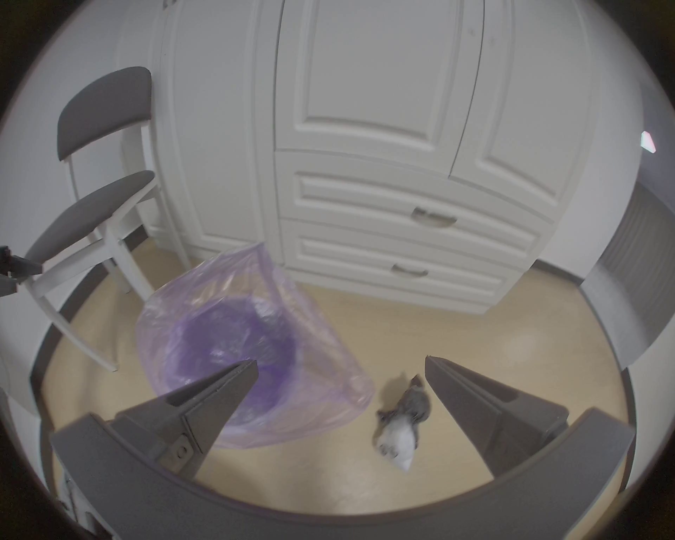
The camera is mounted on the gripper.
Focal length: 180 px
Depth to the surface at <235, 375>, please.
~2.7 in.
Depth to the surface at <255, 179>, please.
~16.5 in.
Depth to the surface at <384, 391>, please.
~16.5 in.
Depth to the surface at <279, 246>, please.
~22.1 in.
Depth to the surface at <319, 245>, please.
~20.9 in.
